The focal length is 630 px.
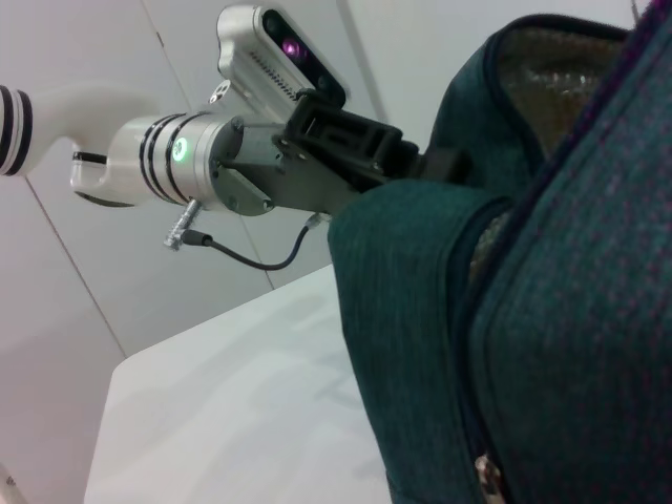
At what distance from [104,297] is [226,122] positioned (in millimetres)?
1096

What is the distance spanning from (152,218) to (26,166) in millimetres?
933

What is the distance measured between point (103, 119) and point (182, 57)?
0.963 metres

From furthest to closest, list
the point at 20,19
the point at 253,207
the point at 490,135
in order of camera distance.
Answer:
the point at 20,19, the point at 253,207, the point at 490,135

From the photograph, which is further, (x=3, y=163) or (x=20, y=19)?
(x=20, y=19)

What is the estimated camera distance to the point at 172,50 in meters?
1.277

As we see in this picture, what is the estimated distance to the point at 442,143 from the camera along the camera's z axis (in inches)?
8.85

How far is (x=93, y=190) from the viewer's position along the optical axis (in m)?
0.394

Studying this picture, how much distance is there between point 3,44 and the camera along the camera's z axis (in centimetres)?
122.3

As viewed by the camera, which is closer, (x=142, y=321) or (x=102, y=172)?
(x=102, y=172)

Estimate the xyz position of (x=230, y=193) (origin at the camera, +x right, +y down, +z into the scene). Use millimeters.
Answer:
(-54, -30, 307)

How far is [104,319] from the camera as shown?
51.41 inches

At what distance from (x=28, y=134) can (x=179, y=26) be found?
988mm

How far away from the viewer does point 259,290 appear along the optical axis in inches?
53.67

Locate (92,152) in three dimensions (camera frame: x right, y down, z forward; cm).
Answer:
(-15.3, -6.2, 39.2)

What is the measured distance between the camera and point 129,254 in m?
1.296

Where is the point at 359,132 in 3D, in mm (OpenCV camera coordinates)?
(6, -45, 232)

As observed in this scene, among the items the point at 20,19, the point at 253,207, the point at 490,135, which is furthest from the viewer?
the point at 20,19

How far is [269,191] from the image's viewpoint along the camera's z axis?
1.006 feet

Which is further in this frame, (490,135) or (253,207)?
(253,207)

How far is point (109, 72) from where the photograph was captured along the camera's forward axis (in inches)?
49.86

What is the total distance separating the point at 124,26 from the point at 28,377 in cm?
72.4

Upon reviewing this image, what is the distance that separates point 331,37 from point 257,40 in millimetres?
1021
